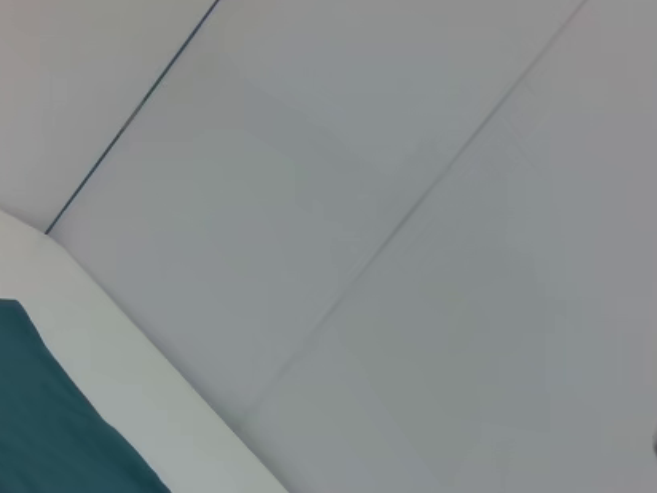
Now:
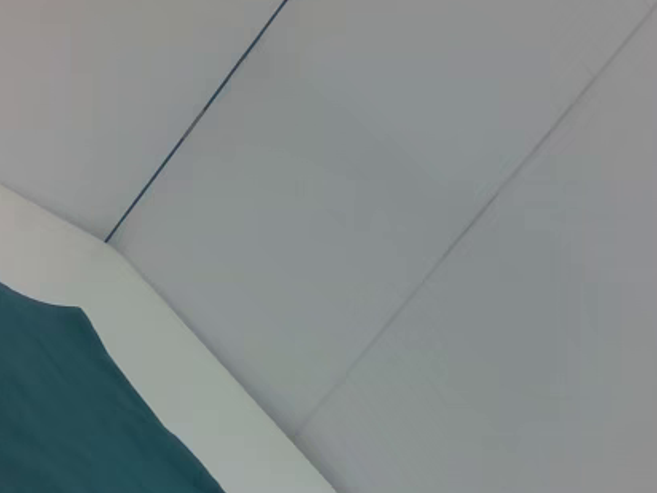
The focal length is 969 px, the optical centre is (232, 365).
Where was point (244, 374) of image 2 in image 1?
[187, 365]
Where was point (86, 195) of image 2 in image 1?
[25, 187]
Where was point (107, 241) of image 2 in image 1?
[47, 233]
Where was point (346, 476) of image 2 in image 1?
[288, 466]
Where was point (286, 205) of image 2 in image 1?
[226, 196]
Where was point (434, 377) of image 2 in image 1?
[373, 367]
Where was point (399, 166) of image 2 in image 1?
[337, 159]
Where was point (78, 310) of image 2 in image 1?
[16, 303]
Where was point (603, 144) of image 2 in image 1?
[534, 137]
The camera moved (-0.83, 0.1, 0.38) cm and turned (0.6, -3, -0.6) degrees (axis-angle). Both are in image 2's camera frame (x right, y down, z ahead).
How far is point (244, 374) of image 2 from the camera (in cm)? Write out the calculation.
Same point in image 1: (187, 365)
Lens distortion: small
With the camera's turn undone = (187, 365) rotated by (-0.6, 3, 0.6) degrees = (238, 375)
Disparity in x = 238 - 244 = -6 px, too small to triangulate
Estimated depth ~ 106.7 cm
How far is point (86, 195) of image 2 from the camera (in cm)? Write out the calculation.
Same point in image 1: (25, 187)
Lens distortion: small
With the camera's turn undone = (25, 187) rotated by (-0.6, 3, 0.6) degrees = (80, 197)
Disparity in x = 80 - 86 = -6 px, too small to triangulate
Estimated depth ~ 114.2 cm
